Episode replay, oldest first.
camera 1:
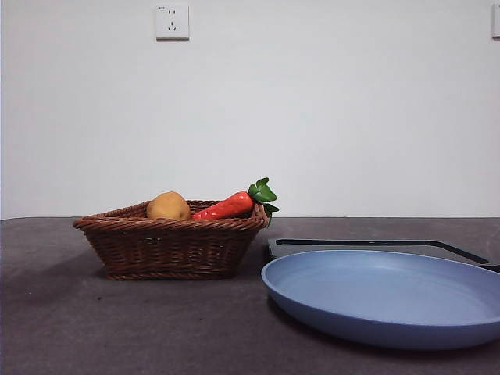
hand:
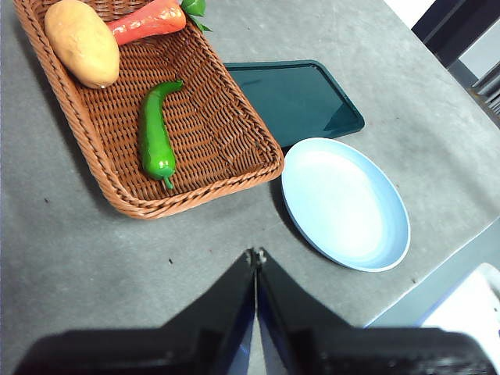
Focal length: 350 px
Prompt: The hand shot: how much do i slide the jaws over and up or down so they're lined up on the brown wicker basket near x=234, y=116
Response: 1 in to the left / 0 in up.

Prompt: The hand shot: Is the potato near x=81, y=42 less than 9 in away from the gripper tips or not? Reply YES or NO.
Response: NO.

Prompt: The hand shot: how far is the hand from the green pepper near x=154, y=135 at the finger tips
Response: 10 in.

